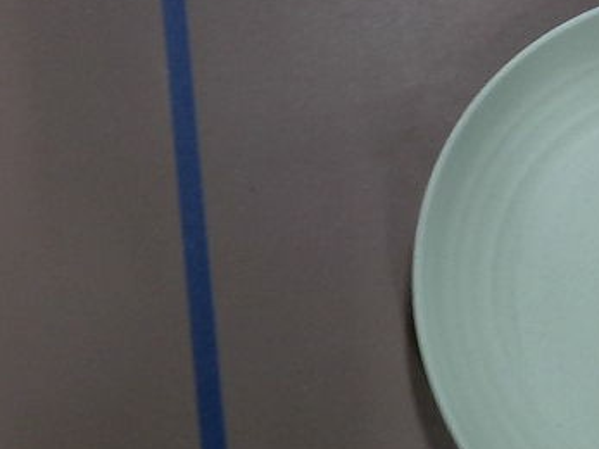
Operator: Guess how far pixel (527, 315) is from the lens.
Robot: Pixel (527, 315) sits about 30.1 centimetres away.
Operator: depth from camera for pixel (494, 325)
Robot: 30.1 centimetres or so.
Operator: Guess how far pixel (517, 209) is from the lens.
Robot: Pixel (517, 209) sits about 30.6 centimetres away.
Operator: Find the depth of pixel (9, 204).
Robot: The camera is 32.6 centimetres from pixel (9, 204).
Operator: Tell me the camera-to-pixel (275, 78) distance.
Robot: Around 32.5 centimetres.
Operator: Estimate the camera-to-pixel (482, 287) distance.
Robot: About 30.3 centimetres.
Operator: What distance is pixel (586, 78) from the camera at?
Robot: I'd say 30.3 centimetres.
